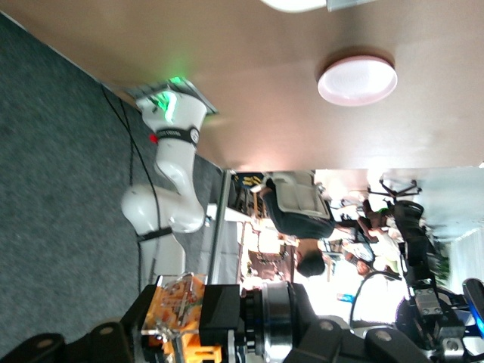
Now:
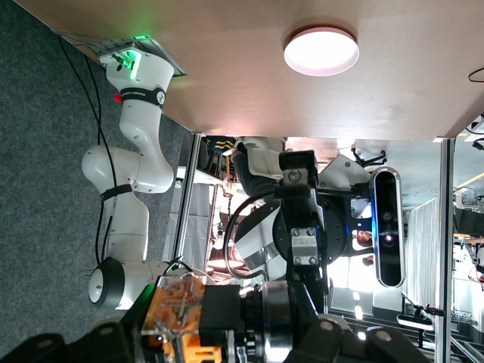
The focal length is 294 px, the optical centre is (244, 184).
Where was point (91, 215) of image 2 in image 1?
[124, 255]
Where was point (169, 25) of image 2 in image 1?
[204, 66]
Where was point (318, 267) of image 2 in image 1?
moved
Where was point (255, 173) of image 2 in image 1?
[285, 209]
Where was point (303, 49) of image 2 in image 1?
[338, 79]
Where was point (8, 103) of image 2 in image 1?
[53, 148]
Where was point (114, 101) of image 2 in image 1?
[148, 142]
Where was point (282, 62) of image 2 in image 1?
[315, 94]
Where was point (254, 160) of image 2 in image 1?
[283, 196]
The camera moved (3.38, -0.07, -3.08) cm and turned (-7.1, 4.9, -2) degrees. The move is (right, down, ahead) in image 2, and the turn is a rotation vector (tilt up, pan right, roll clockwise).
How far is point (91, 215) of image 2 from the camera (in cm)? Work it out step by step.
Match in image 1: (124, 255)
Lens distortion: small
Without the rotation = (124, 255) rotated by (7.1, -4.9, 2) degrees = (95, 215)
Disparity in x = 95 - 91 = 4 px, too small to triangulate
Depth by eye ≈ 105.5 cm
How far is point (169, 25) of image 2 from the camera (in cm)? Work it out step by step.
Match in image 1: (204, 66)
Lens distortion: small
Without the rotation = (204, 66) rotated by (7.1, -4.9, 2) degrees = (180, 17)
Disparity in x = 180 - 169 = 11 px
Pixels from centre = 180 - 244 = -64 px
Depth = (focal length × move right - pixels from centre × move ahead) / disparity = (294 × 3.38 - (-64) × (-3.08)) / 11 = (993.72 - 197.12) / 11 = 796.6 / 11 = 72.4 cm
